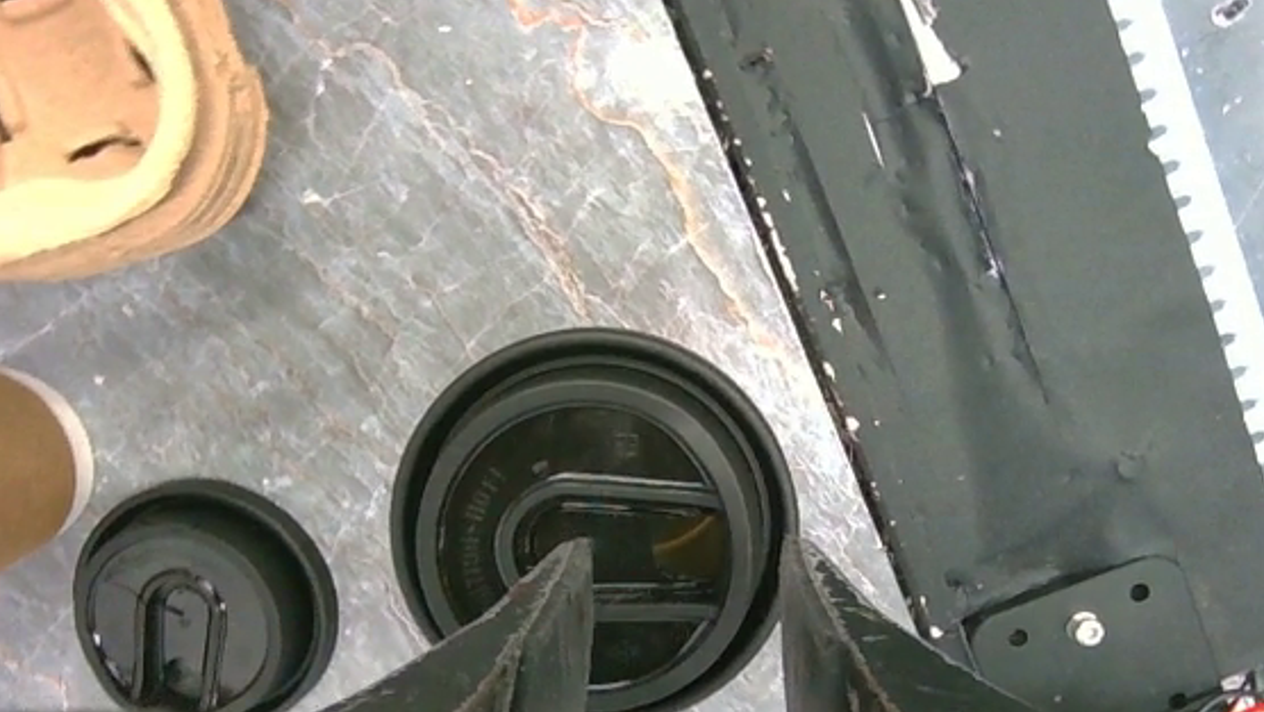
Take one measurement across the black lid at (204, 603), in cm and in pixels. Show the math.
True size ≈ 8.3 cm
Opposite edges: (76, 603), (335, 603)
Apparent size = 335 − 76 = 259 px
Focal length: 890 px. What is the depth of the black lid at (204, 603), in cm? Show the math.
Distance = focal length × true size / apparent size = 890 × 8.3 / 259 = 28.5 cm
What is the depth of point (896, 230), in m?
0.270
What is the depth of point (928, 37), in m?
0.258
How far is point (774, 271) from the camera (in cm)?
27.7
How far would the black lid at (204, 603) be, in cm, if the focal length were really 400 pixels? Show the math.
Distance = focal length × true size / apparent size = 400 × 8.3 / 259 = 12.8 cm
